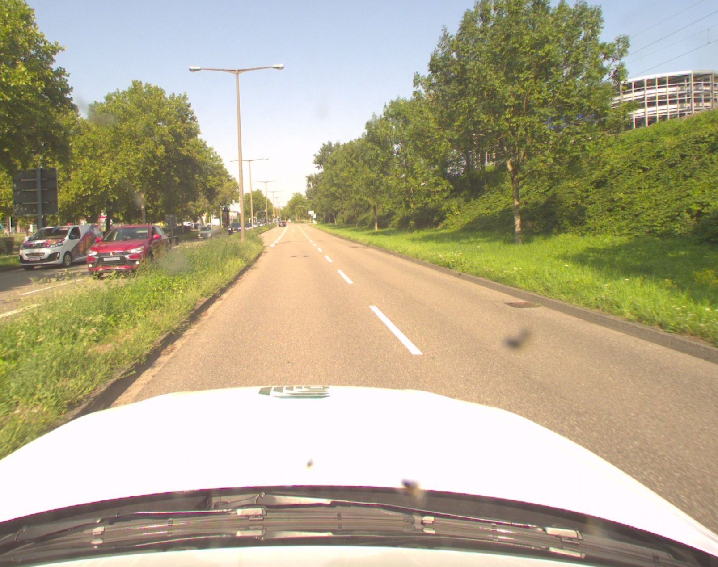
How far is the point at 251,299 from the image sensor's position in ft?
28.4

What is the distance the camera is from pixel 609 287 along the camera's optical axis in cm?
806

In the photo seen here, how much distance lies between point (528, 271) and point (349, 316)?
4895mm

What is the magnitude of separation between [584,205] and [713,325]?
1695 cm

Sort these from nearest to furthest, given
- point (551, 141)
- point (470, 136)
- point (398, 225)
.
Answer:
1. point (551, 141)
2. point (470, 136)
3. point (398, 225)

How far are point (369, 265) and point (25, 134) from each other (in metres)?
14.8

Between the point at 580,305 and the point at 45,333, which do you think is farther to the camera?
the point at 580,305

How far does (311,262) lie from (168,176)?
110 feet

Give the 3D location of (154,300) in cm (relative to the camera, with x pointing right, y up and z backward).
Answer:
(-336, -29, -672)

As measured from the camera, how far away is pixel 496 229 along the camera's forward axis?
24897 mm

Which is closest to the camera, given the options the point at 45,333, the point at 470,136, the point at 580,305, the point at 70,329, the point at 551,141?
the point at 45,333

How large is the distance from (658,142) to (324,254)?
15.5 m

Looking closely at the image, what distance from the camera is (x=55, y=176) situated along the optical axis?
21803 millimetres

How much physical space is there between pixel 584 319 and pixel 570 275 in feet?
5.54

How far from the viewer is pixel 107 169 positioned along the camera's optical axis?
32.7 metres

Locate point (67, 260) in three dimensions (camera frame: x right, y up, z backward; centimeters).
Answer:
(-1261, 87, -1698)

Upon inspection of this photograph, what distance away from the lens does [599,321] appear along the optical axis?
7169 millimetres

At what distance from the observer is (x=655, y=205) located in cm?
1646

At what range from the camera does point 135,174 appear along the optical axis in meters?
33.9

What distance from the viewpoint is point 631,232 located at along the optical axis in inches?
619

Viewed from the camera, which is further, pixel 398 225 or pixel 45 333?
pixel 398 225

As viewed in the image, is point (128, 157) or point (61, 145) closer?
point (61, 145)

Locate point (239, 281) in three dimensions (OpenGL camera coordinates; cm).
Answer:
(-323, 4, -1127)
